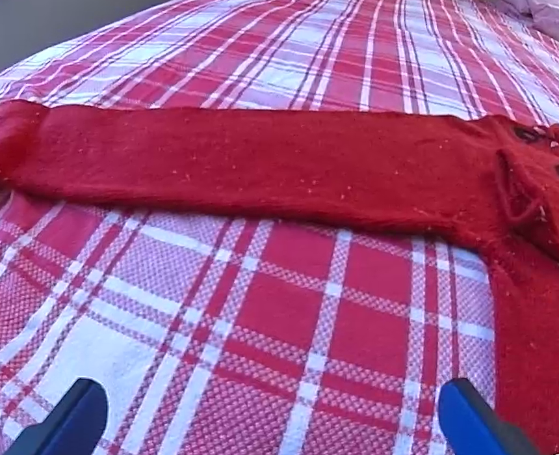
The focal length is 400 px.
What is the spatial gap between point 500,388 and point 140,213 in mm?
192

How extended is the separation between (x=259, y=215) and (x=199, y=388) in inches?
3.84

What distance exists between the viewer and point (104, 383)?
134mm

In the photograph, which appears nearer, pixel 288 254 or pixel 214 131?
pixel 288 254

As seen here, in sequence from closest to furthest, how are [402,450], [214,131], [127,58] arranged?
[402,450], [214,131], [127,58]

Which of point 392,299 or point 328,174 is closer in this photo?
point 392,299

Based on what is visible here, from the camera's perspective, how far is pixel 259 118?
0.278 metres

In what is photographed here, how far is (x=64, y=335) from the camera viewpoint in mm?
146

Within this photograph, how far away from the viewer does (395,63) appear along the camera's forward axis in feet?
1.373

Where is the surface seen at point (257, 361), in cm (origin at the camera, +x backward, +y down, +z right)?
(-14.8, 5.1, -0.8)

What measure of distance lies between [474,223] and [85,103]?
0.303 metres

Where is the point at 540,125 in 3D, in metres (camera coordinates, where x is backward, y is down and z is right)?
(-0.328, -0.107, 0.259)

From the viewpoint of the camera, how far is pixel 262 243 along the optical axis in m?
0.194

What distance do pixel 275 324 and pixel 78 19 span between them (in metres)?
1.507

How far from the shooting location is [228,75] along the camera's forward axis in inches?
13.62

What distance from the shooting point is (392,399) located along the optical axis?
0.454 feet

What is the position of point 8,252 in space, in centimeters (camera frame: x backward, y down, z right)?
(-17.5, 1.0, -14.2)

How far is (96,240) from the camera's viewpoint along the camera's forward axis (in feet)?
0.614

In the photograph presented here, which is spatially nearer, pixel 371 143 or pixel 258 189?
pixel 258 189

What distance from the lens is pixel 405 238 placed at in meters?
0.204

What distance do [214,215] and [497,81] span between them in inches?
17.03

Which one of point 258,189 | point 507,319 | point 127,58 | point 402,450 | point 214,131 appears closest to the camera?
point 402,450

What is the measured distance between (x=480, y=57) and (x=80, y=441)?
2.105ft
